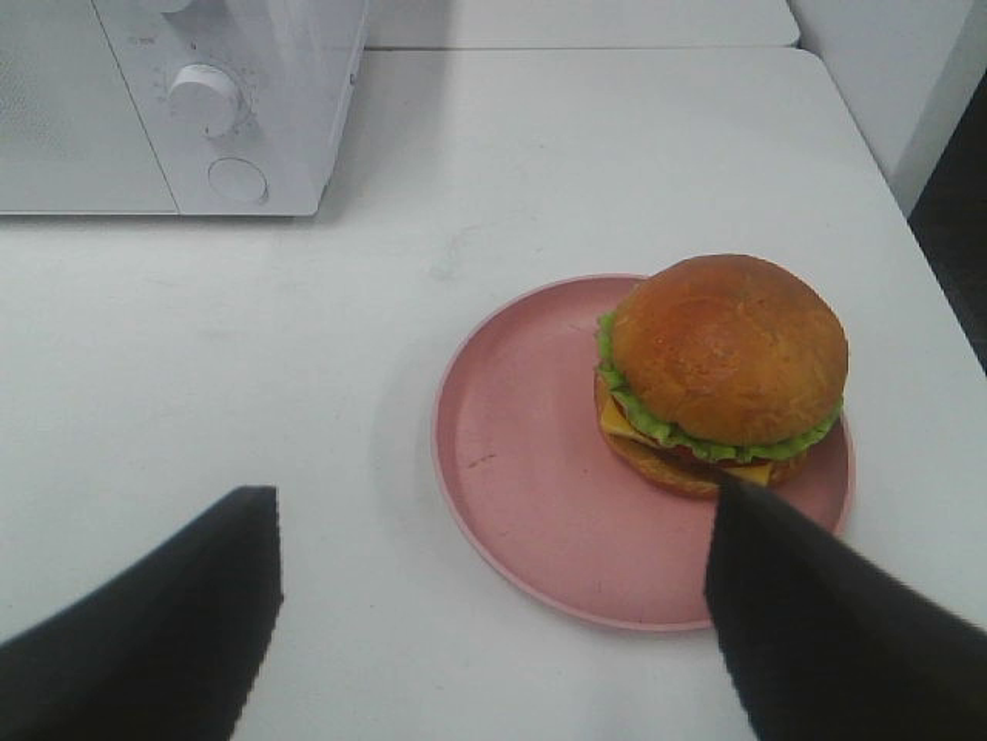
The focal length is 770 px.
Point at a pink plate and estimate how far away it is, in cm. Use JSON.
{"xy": [525, 440], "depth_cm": 41.7}
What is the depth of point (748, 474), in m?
0.368
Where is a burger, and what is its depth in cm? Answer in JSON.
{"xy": [722, 371], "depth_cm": 33.8}
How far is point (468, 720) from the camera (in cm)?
32.6
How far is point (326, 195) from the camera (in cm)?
56.2
